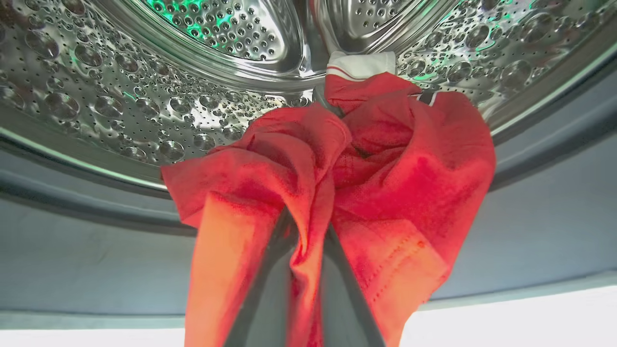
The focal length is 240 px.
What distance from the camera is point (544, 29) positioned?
0.223m

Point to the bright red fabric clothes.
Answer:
(400, 169)

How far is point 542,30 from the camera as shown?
0.225 meters
